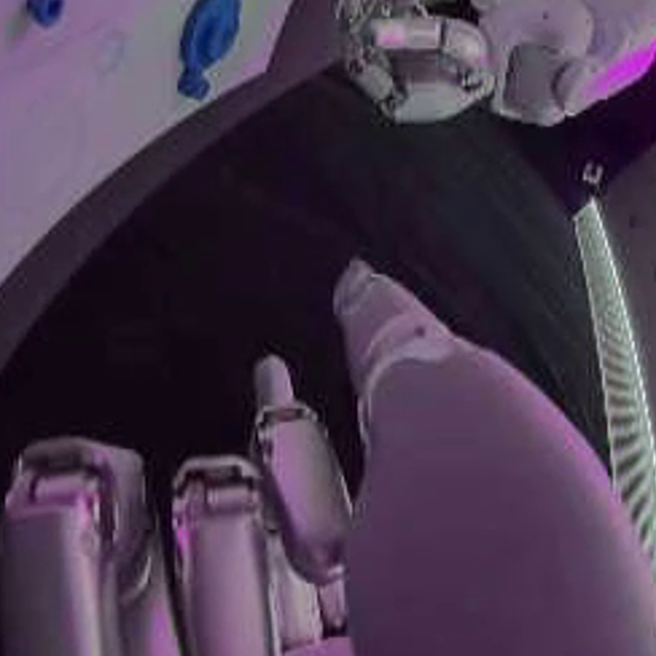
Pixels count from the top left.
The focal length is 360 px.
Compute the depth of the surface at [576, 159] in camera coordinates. 2473mm
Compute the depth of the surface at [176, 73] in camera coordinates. 272mm
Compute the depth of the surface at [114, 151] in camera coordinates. 254mm
